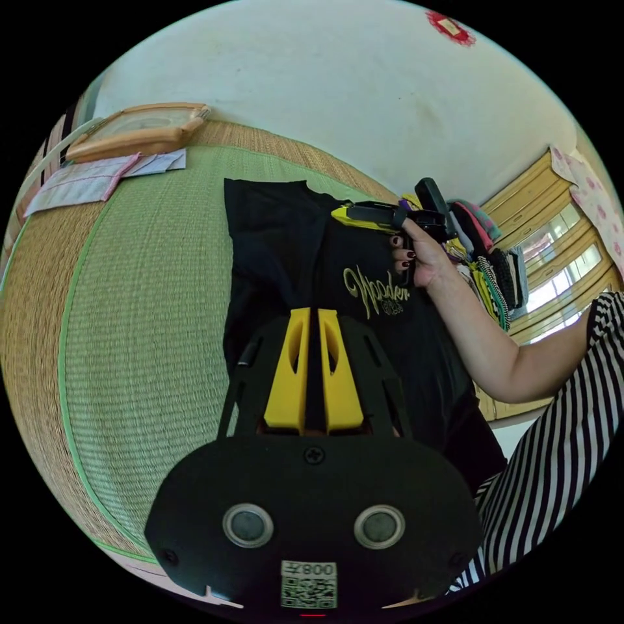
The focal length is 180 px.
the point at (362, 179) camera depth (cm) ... 67.7
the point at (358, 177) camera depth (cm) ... 65.6
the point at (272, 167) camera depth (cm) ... 36.1
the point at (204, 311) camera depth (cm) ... 17.6
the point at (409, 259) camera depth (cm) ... 25.2
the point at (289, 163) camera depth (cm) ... 41.0
